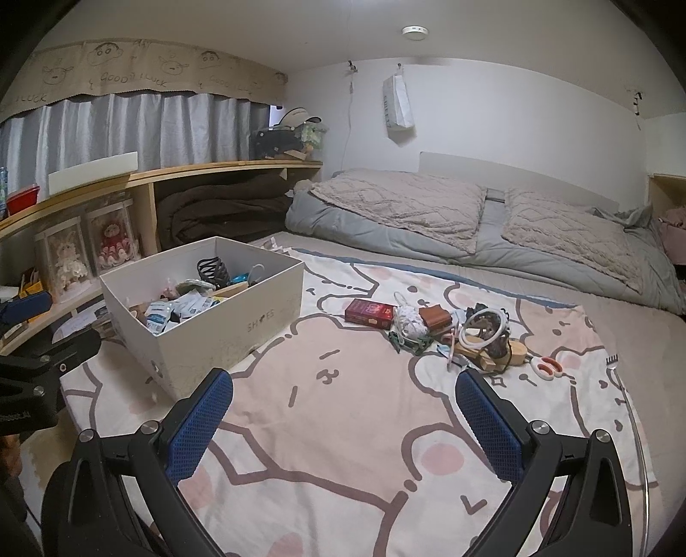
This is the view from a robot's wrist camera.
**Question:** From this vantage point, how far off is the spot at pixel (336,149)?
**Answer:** 133.3 centimetres

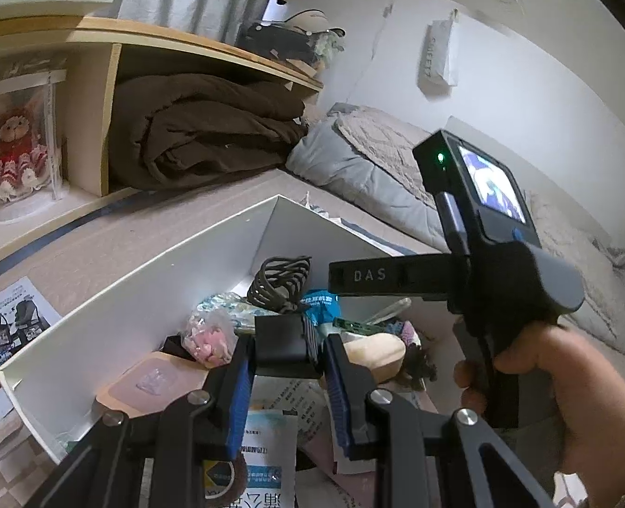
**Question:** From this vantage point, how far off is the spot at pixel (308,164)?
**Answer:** 78.8 centimetres

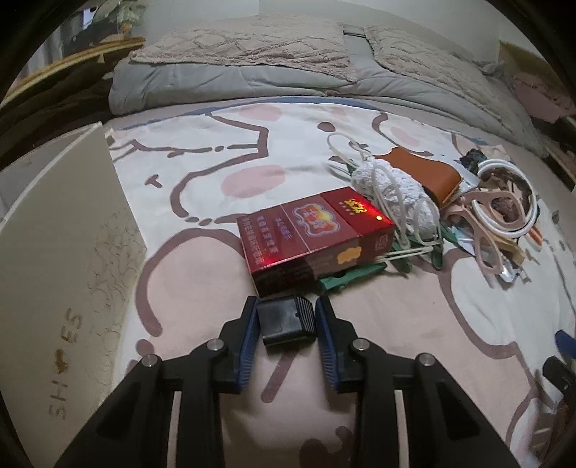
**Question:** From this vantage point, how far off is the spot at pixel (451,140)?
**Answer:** 29.2 centimetres

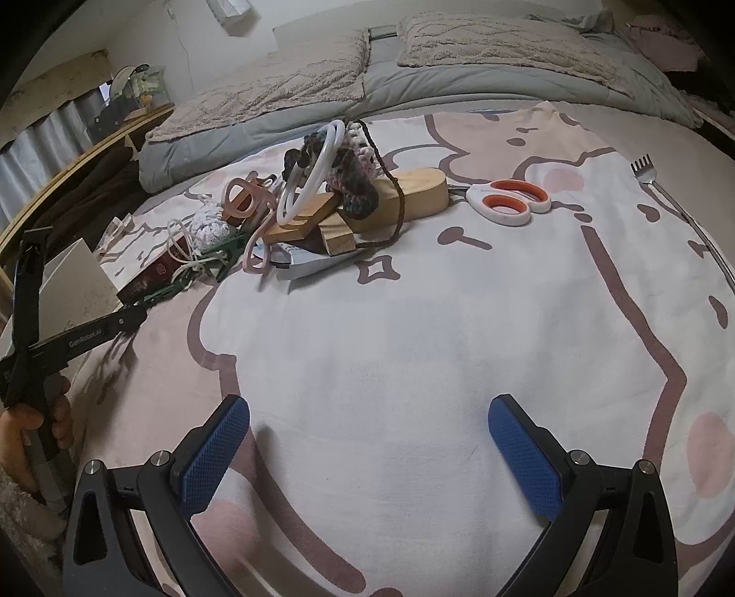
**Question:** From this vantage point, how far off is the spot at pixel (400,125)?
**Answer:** 32.5 centimetres

